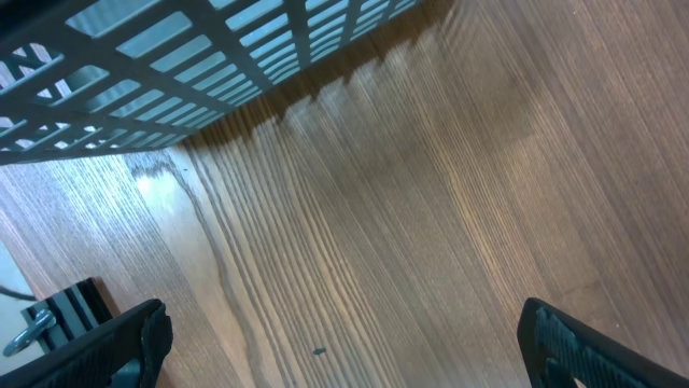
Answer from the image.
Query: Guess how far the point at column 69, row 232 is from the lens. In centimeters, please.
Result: 33.9 centimeters.
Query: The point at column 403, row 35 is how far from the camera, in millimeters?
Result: 337 millimeters.
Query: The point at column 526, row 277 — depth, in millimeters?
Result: 350 millimeters.
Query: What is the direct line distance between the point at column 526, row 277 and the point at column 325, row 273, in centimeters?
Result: 20.3 centimeters.
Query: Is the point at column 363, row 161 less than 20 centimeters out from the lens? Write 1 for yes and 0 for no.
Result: 0
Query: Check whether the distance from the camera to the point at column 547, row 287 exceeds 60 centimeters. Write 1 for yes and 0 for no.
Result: 0
